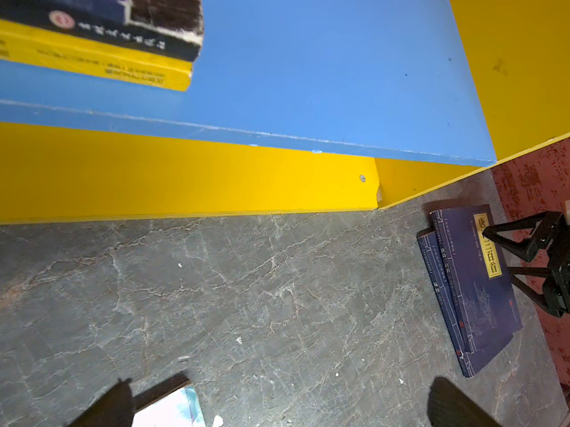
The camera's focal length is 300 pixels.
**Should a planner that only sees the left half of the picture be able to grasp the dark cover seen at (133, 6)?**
Yes.

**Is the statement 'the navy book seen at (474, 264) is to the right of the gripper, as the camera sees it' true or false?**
True.

